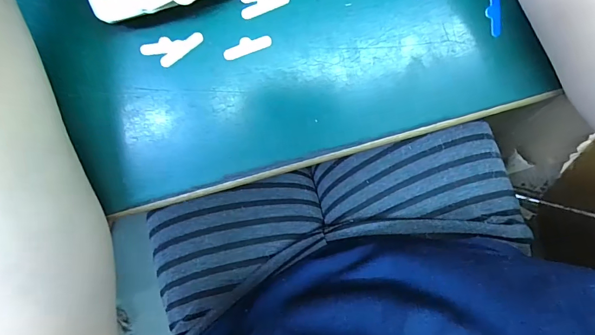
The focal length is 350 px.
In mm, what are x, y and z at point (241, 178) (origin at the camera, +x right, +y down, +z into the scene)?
(-33, 6, 205)

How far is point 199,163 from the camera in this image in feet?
0.66

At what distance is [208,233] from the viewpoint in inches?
13.57

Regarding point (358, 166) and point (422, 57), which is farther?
point (358, 166)

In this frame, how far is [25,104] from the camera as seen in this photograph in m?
0.15

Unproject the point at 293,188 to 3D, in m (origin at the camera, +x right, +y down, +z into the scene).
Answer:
(-0.004, 0.023, 0.385)

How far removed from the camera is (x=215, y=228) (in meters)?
0.34

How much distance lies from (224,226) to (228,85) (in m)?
0.19

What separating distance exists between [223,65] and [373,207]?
0.22 m

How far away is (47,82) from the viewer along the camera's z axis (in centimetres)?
16.7

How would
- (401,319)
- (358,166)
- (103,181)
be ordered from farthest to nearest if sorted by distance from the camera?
(358,166) → (103,181) → (401,319)

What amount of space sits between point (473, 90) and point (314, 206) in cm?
22.2

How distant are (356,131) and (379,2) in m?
0.07

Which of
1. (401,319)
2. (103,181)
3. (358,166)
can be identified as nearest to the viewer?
(401,319)

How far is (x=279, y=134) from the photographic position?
0.20 meters

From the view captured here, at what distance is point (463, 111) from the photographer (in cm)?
20.5

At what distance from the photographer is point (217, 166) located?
0.20 metres

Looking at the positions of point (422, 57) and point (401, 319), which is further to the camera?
point (422, 57)

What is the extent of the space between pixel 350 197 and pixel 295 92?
0.19 m

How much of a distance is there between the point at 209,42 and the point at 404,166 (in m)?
0.23

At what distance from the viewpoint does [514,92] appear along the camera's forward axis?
0.20 m

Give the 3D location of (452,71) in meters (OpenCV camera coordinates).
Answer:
(0.089, -0.055, 0.202)
